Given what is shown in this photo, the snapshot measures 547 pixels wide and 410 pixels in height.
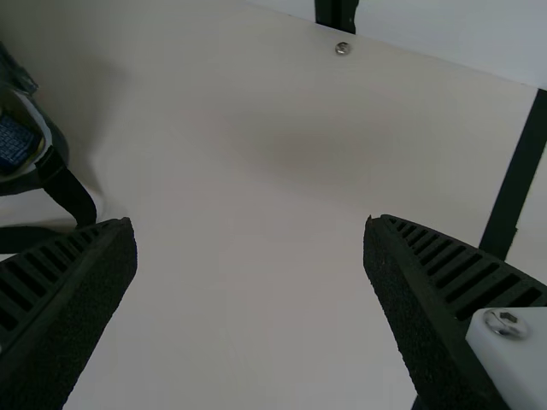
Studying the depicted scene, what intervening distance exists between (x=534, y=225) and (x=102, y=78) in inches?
15.77

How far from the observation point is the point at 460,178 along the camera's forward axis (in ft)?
0.84

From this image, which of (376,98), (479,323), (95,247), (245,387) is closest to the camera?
(479,323)

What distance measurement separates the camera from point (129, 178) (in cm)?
30.2

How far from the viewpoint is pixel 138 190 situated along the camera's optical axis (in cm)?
29.7

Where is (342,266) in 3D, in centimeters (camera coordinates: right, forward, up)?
(5.1, 25.3, -4.7)

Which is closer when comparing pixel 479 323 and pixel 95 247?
pixel 479 323

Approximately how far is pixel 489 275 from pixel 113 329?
0.28m

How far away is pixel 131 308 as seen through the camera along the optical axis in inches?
10.65

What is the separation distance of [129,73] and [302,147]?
193 millimetres

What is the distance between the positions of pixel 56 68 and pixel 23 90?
0.14 m

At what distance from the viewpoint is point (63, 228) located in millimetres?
299

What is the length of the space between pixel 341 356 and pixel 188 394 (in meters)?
0.12

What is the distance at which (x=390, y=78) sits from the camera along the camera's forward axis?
0.29 metres

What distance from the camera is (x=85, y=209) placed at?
288mm

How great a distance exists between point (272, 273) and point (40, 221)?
0.22 meters

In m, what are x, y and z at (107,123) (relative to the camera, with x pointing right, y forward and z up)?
(-0.160, 0.321, 0.078)

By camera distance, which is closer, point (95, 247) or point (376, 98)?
point (95, 247)

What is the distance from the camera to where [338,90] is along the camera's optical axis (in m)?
0.29

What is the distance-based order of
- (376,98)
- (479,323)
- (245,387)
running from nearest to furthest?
(479,323)
(245,387)
(376,98)

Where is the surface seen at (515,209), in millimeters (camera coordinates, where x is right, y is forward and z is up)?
(178, 245, -4)

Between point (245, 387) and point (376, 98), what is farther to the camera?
point (376, 98)

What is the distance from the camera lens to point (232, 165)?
28.9cm
